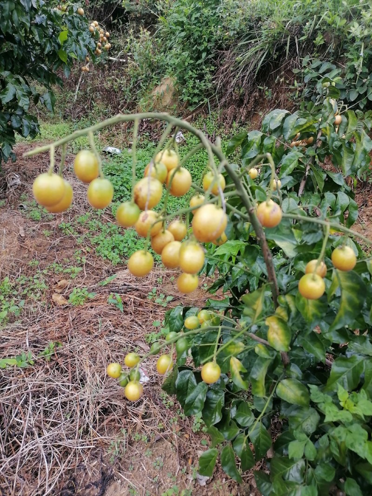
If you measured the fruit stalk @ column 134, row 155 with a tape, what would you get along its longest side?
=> 54 mm
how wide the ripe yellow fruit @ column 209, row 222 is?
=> 21 mm
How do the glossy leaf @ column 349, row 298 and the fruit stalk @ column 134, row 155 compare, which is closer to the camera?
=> the fruit stalk
